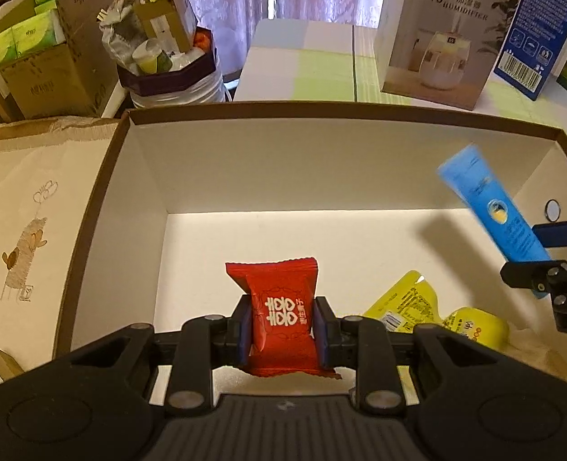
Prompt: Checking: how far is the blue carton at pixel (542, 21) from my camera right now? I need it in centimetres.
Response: 30.7 centimeters.

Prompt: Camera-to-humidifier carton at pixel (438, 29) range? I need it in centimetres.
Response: 28.8 centimeters.

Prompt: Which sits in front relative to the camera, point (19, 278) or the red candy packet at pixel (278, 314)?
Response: The red candy packet at pixel (278, 314).

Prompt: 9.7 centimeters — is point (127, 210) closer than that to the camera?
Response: No.

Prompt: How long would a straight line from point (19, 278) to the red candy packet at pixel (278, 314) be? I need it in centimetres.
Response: 66.4 centimeters.

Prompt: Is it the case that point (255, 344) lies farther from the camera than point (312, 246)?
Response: No.

